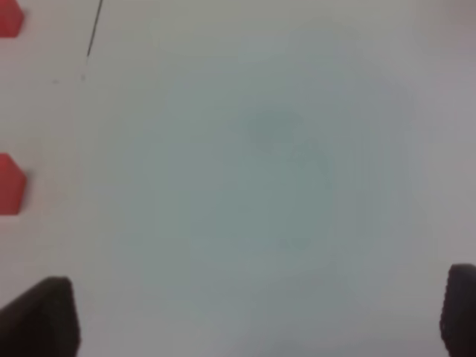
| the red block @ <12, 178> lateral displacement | Left: 7.4 in. |
